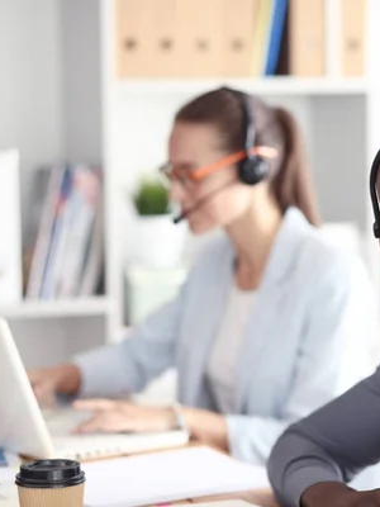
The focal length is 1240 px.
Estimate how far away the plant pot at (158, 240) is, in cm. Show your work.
Edges: (162, 214), (162, 267)
Physical size ~ 13.7 cm
Apparent size = 267 - 214 = 53 px
Distance from the camera = focal length * physical size / apparent size = 1240 * 13.7 / 53 = 320.5 cm
